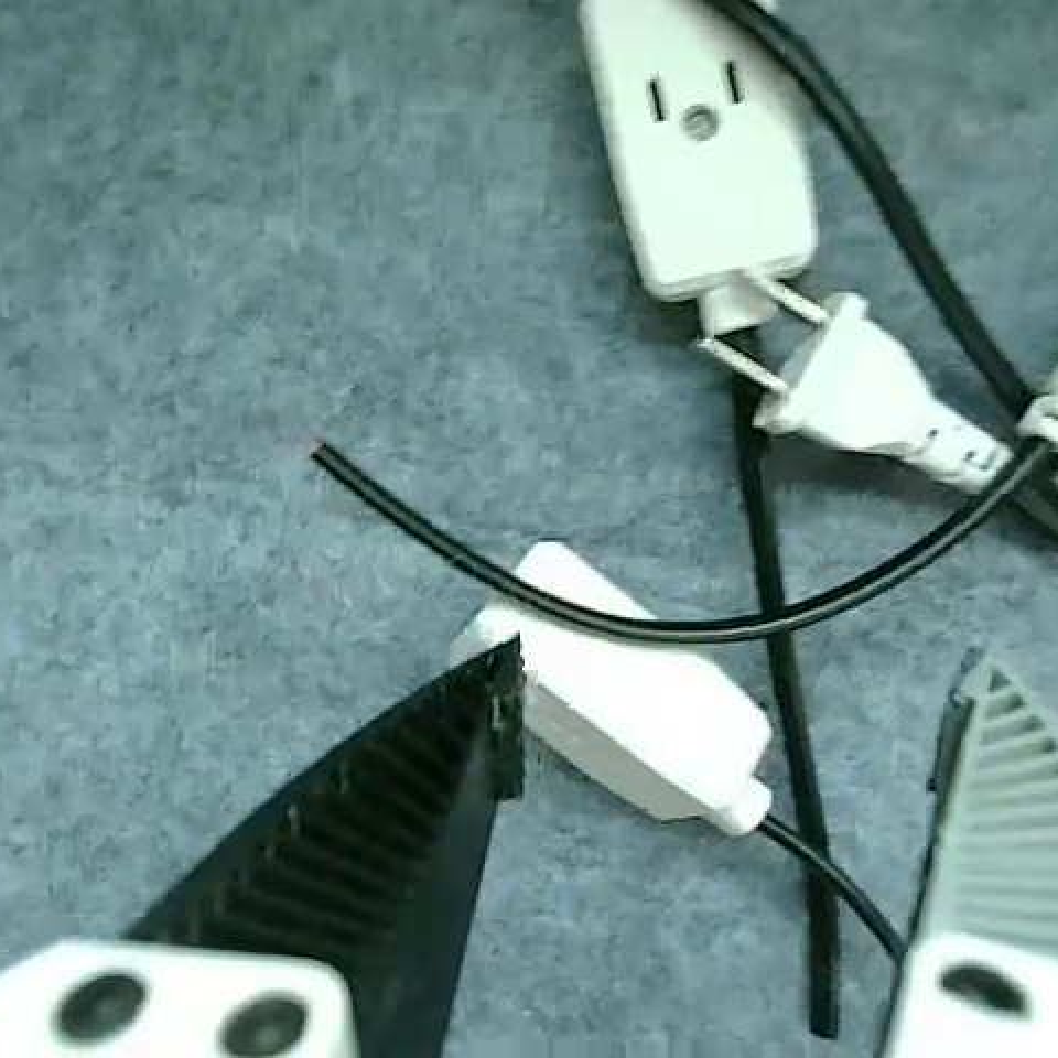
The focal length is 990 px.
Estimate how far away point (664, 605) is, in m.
0.176
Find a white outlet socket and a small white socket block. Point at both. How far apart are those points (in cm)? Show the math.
White outlet socket: at (697, 144), depth ≈ 15.2 cm
Small white socket block: at (629, 706), depth ≈ 15.8 cm
Difference in the image plane ≈ 8.7 cm
Depth difference = 15.8 − 15.2 = 0.6 cm
Straight-line distance = √(difference in the image plane² + depth difference²) = √(8.7² + 0.6²) = 8.7 cm
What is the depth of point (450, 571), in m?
0.181
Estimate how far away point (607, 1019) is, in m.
0.187
